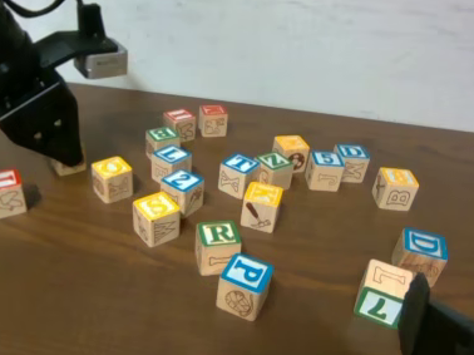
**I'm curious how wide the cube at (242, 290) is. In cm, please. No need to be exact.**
3 centimeters

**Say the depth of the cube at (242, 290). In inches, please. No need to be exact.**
11 inches

